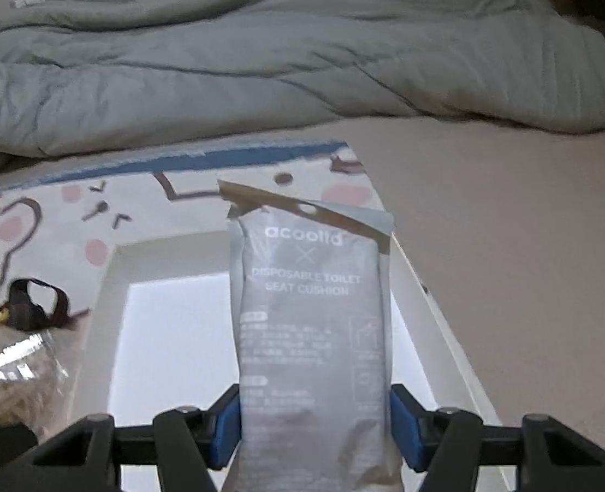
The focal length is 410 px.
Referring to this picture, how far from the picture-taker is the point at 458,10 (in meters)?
0.870

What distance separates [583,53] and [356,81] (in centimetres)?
61.4

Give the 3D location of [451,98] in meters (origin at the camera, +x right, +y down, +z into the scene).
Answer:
(0.286, -0.296, 0.726)

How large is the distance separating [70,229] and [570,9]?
1413mm

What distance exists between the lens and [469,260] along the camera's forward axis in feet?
1.429

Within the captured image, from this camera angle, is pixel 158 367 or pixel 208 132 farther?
pixel 208 132

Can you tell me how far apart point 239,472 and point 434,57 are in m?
0.802

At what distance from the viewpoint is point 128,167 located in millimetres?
546

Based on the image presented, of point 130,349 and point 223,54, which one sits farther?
point 223,54

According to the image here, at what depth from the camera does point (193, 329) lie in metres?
0.341

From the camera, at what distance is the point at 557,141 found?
732 mm

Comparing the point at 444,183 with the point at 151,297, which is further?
the point at 444,183

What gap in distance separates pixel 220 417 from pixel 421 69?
756 millimetres

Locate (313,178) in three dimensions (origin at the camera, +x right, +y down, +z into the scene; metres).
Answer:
(0.014, -0.088, 0.525)

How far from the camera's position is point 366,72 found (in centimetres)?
69.6

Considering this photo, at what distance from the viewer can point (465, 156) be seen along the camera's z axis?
25.18 inches

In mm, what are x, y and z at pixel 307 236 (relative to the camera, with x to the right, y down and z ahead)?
(2, -3, 136)

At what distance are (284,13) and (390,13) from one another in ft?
0.802

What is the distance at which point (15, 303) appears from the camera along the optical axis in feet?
0.919

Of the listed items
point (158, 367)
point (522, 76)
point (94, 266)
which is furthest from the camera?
point (522, 76)

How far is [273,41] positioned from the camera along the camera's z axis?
688 millimetres

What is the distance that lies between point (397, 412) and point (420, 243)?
0.366 metres

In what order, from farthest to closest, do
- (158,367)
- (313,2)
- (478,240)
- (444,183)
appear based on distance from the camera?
(313,2), (444,183), (478,240), (158,367)
